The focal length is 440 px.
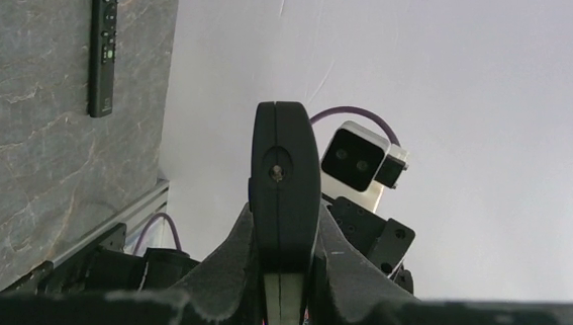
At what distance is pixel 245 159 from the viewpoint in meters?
0.830

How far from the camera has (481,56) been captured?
2.467 ft

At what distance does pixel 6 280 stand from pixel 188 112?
0.462 meters

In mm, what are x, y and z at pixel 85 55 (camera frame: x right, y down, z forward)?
(-216, -115, 467)

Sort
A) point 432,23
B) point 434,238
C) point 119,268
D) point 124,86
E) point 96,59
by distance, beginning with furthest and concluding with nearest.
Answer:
point 434,238, point 432,23, point 124,86, point 119,268, point 96,59

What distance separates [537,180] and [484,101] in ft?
0.590

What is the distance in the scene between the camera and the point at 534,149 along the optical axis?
77.9 centimetres

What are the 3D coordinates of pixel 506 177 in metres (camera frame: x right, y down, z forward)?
(0.408, 0.028, 0.795)

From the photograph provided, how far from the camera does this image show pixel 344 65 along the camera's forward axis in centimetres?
77.7

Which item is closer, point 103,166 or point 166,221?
point 103,166

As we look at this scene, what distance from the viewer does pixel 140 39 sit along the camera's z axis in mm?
601

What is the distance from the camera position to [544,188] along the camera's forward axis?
79.3 centimetres

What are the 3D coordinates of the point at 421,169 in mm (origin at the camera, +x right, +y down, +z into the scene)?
(252, 13, 807)

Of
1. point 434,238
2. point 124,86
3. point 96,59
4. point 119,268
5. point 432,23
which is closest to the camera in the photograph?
point 96,59

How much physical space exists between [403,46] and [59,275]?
0.629 m

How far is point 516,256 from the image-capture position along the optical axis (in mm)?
827

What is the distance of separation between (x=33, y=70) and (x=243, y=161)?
47.4 centimetres

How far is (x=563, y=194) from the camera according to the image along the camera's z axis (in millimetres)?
793

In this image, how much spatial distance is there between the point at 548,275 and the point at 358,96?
50.6 cm

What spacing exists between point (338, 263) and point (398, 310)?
0.056 meters

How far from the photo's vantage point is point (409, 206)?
2.705 feet

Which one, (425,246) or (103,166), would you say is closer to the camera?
(103,166)

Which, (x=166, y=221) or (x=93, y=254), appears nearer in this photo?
(x=93, y=254)
